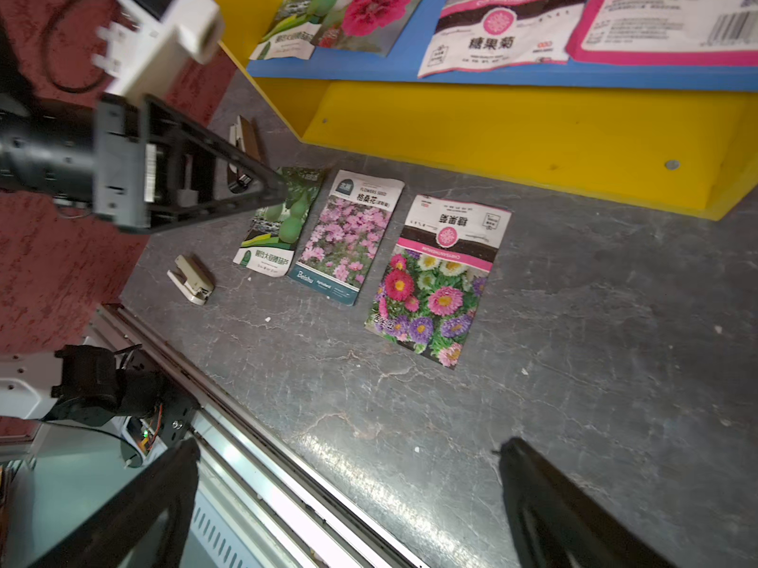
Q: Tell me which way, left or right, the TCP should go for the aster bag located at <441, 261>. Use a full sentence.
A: To center on the aster bag located at <441, 261>, the arm must translate right.
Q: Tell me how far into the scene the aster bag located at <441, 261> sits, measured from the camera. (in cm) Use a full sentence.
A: Along the camera's viewing axis, the aster bag located at <441, 261> is 36.7 centimeters out.
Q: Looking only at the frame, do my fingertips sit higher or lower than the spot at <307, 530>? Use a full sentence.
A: In the frame, the fingertips appear higher than the spot at <307, 530>.
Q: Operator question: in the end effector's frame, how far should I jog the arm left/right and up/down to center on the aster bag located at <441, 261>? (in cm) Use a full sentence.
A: The alignment correction needed for the aster bag located at <441, 261> in the tool frame is 11.1 centimeters to the right and 6.0 centimeters down.
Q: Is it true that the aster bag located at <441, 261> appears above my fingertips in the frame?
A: Yes.
